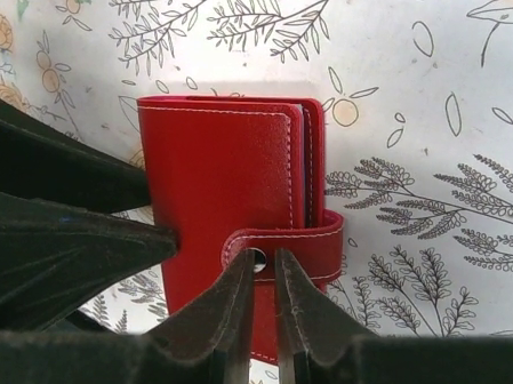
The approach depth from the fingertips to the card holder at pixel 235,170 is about 0.031 metres.
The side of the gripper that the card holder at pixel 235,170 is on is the left.
